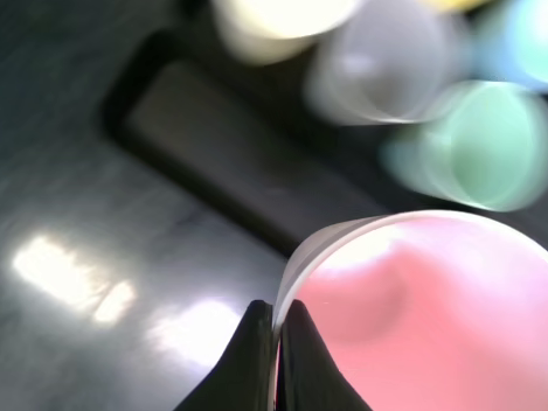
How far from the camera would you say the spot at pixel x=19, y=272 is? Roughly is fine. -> Depth: 0.26 metres.
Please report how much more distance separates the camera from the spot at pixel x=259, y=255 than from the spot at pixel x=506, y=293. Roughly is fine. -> Roughly 0.18 metres.
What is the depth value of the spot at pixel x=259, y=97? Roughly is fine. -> I'd say 0.29 metres.
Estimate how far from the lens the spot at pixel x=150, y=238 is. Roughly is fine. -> 0.28 metres or so.
